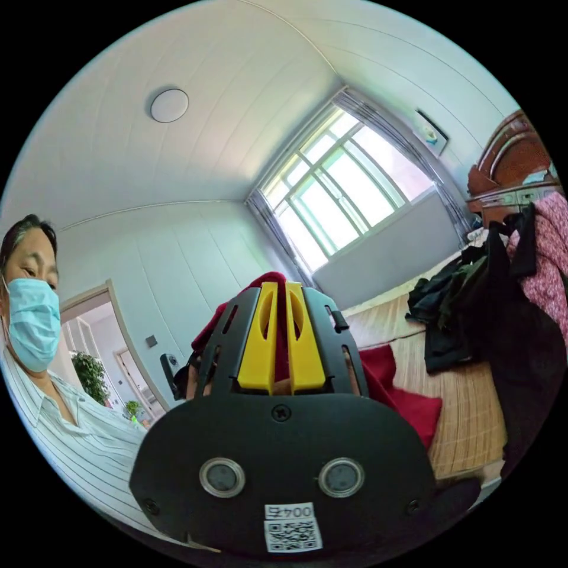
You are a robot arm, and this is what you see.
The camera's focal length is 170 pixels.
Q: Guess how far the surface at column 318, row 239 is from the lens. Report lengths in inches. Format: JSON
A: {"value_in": 119.5}
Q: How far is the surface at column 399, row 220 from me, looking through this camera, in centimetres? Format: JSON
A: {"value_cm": 196.3}
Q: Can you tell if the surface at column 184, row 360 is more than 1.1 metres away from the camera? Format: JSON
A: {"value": true}
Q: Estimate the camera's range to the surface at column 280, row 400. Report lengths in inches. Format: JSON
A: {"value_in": 1.9}
